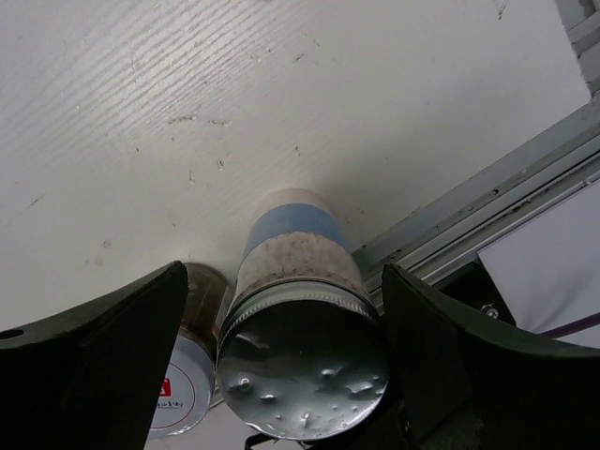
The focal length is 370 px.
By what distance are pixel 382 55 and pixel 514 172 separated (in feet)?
0.403

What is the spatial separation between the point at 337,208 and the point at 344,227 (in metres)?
0.015

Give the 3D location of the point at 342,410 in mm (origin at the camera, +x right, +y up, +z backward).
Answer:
(13, -57, -116)

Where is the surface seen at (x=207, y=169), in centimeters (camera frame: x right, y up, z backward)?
(-6.1, 4.1, -24.3)

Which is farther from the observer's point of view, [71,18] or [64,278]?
[64,278]

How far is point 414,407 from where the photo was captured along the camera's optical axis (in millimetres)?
111

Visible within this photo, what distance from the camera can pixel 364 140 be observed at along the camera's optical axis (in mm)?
242

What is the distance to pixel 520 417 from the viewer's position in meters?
0.060

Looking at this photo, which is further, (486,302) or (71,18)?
(486,302)

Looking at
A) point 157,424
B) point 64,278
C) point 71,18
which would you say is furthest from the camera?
point 64,278

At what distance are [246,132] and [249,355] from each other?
16.2 cm

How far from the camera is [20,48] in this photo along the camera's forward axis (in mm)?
216

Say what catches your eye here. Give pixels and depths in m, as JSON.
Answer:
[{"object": "silver-lidded shaker", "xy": [304, 347], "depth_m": 0.110}, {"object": "white-lidded shaker", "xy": [183, 385], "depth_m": 0.181}]

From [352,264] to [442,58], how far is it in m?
0.159

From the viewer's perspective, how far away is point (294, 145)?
0.791ft

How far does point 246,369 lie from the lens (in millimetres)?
113

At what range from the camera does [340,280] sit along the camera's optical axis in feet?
0.403

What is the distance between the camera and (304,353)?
11.0 centimetres
